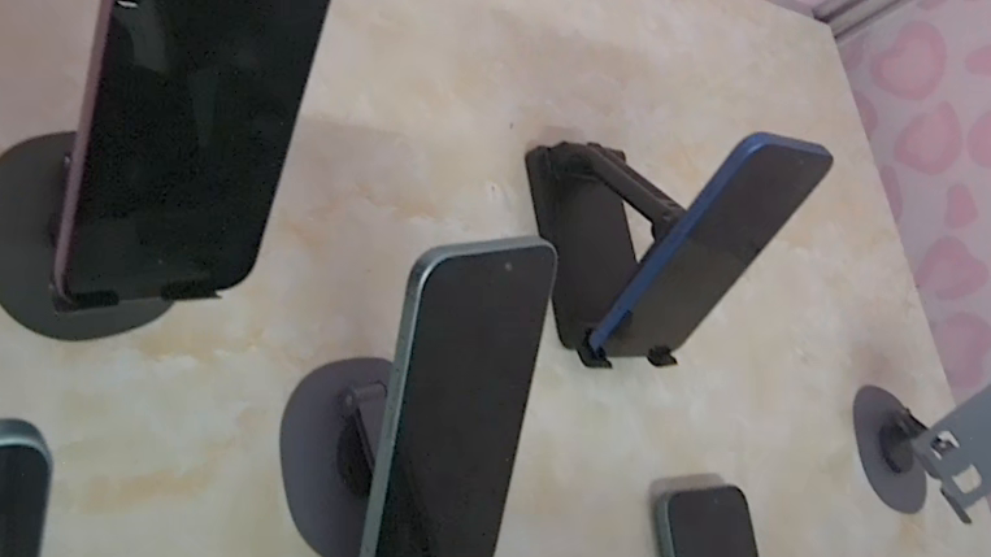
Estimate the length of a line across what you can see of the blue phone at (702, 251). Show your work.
Real size ≈ 14.4 cm
Edge pixels: (617, 353), (798, 140)
Size in pixels = √((798 − 617)² + (353 − 140)²) = 280 px
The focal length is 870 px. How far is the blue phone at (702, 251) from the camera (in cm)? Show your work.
Distance = focal length × real size / size in pixels = 870 × 14.4 / 280 = 44.7 cm
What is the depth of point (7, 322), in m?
0.33
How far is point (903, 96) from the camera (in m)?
0.84
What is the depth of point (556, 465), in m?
0.45
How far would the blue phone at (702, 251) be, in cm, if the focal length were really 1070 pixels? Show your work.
Distance = focal length × real size / size in pixels = 1070 × 14.4 / 280 = 55.0 cm
